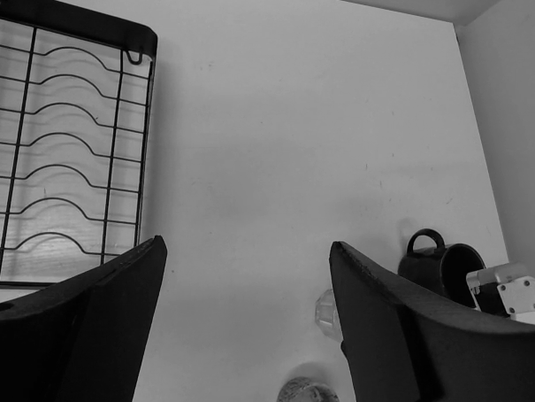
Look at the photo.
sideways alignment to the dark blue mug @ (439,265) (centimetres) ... right: 24
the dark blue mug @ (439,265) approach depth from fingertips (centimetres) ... 15
